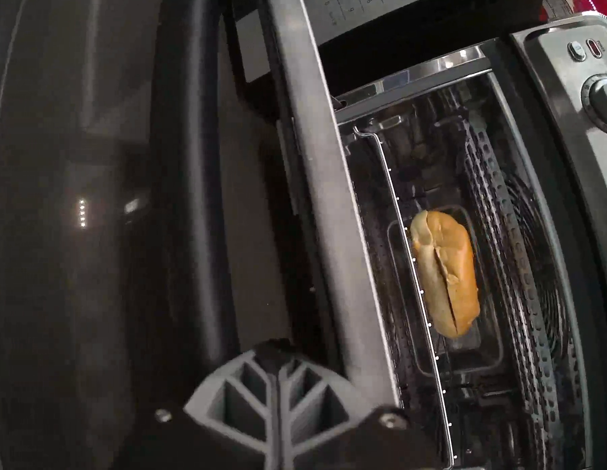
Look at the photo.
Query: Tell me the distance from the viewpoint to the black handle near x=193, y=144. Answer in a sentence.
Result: From the lens, the black handle near x=193, y=144 is about 11.3 centimeters away.
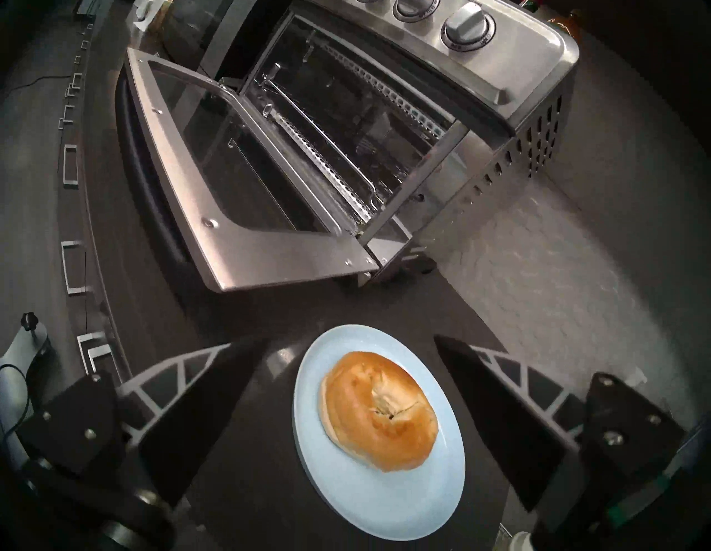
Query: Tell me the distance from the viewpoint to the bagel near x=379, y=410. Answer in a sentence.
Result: From the lens, the bagel near x=379, y=410 is about 19.5 centimeters away.
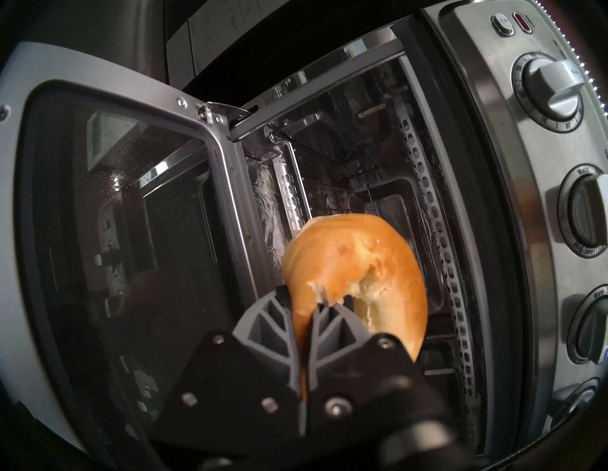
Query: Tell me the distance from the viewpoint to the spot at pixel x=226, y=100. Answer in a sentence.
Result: From the lens, the spot at pixel x=226, y=100 is about 22.7 centimeters away.
